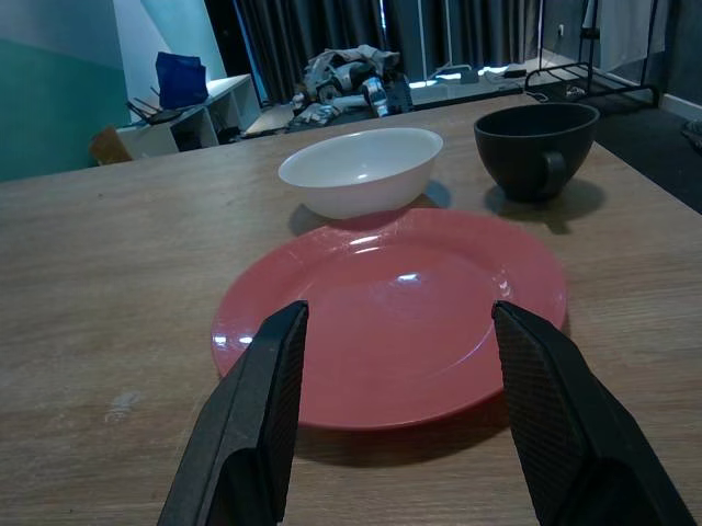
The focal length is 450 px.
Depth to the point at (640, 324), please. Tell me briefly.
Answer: I'd estimate 23.4 centimetres.
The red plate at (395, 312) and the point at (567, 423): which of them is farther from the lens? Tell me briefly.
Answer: I'd go with the red plate at (395, 312).
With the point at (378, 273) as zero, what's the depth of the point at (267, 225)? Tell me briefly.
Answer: Depth difference is 12.5 centimetres.
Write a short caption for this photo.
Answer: Gripper over tableware on a wooden table
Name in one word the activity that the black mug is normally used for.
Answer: Drinking
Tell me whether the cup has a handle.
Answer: Yes, it does
